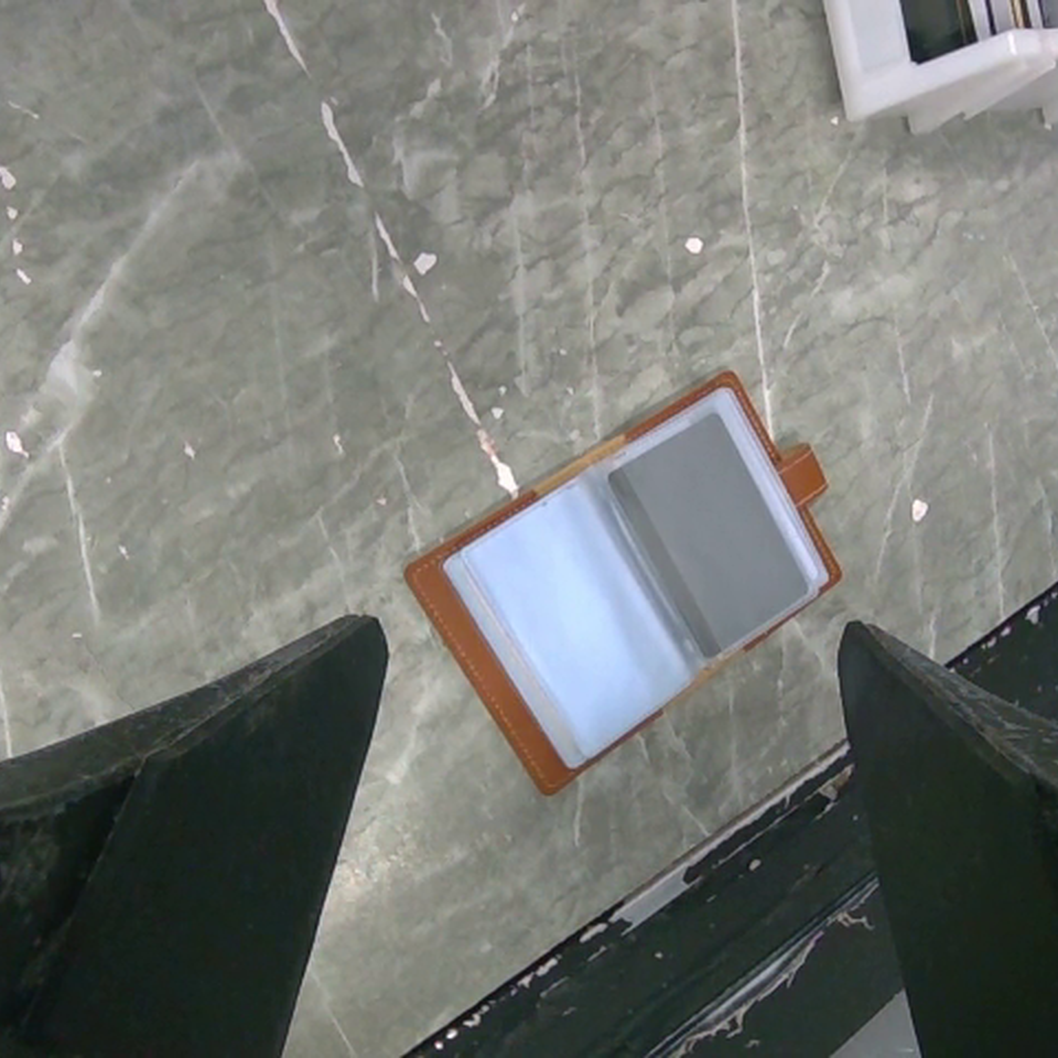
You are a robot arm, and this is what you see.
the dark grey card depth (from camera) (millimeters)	344
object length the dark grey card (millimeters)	87
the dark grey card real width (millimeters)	54
